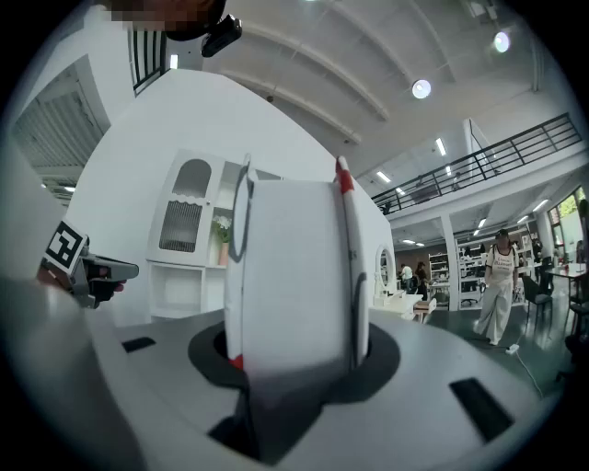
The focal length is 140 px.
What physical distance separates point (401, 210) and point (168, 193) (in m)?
4.91

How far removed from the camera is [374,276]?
166.0 centimetres

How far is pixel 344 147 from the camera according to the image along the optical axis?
4.38 meters

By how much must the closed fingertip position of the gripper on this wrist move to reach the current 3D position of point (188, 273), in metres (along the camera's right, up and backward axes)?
(-0.644, -0.190, -0.609)

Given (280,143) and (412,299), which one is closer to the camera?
(280,143)

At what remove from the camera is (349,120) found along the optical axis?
375.4 cm

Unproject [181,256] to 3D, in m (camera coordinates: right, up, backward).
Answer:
(-0.523, -0.103, -0.539)

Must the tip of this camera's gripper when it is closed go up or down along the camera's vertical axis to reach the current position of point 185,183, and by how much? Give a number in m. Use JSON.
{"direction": "up", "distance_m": 0.323}

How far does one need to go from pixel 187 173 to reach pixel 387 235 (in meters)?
2.71

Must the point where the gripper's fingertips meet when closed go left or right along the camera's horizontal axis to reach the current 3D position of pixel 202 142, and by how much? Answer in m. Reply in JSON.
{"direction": "left", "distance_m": 0.709}

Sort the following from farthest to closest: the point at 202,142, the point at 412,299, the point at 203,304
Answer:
the point at 412,299
the point at 202,142
the point at 203,304

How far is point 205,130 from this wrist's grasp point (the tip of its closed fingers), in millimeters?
1399

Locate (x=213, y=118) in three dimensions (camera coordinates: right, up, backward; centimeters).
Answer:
(-72.2, 104.7, -92.8)

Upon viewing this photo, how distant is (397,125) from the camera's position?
3096mm

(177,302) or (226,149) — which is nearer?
(177,302)

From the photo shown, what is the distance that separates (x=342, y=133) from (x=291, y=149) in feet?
13.32

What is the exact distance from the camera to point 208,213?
63.8cm

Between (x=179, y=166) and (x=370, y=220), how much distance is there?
2.17 m

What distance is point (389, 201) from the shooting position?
414.2cm

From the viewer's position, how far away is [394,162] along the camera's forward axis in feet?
12.90

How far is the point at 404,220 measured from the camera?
11.492ft

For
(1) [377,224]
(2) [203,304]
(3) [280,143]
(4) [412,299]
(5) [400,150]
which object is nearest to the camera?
(2) [203,304]

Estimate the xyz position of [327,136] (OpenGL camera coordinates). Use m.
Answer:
(1.140, 3.374, -4.150)

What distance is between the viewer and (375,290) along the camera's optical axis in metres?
1.63

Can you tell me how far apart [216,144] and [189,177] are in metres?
0.50

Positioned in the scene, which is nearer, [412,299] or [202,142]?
[202,142]

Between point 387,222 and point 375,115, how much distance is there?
152.72 inches
